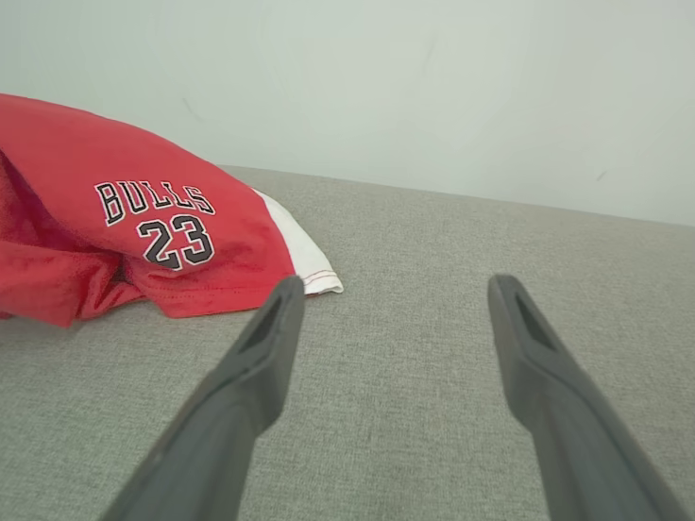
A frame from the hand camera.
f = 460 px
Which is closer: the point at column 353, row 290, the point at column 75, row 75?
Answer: point at column 353, row 290
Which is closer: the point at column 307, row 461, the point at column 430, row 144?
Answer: point at column 307, row 461
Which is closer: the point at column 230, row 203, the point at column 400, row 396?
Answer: point at column 400, row 396
